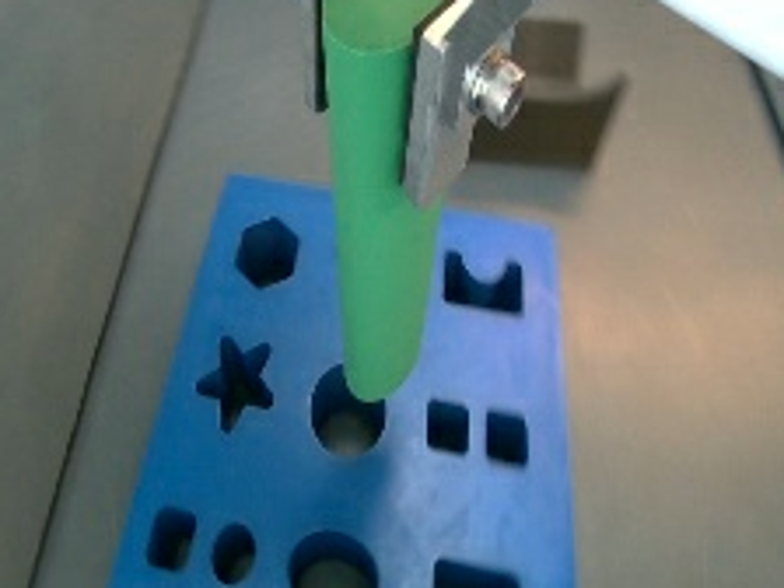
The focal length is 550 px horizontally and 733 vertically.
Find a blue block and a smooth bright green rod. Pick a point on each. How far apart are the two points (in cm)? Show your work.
Blue block: at (449, 540), depth ~ 27.8 cm
Smooth bright green rod: at (372, 1), depth ~ 12.7 cm
Difference in the image plane ~ 16.4 cm
Depth difference = 27.8 - 12.7 = 15.1 cm
Straight-line distance = sqrt(difference in the image plane**2 + depth difference**2) = sqrt(16.4**2 + 15.1**2) = 22.3 cm
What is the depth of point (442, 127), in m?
0.127
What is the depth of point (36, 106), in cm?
38.1
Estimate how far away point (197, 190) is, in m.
0.445
